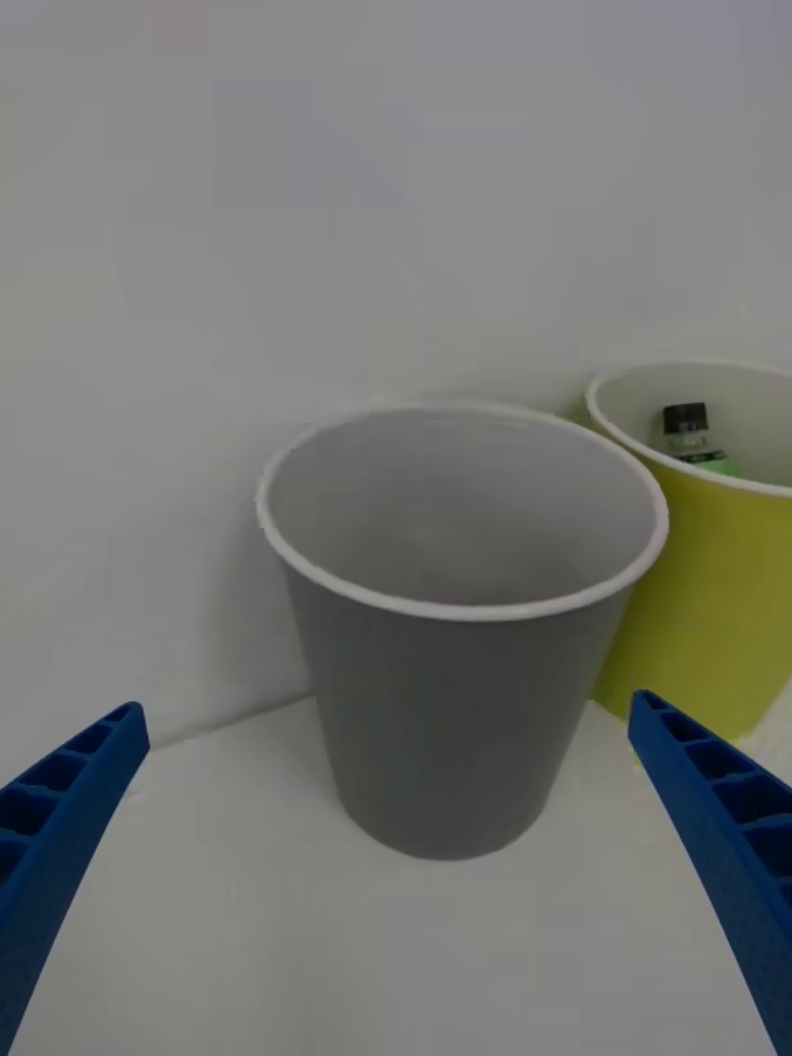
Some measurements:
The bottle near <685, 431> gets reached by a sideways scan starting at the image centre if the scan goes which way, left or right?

right

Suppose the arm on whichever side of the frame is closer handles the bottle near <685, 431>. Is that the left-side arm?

no

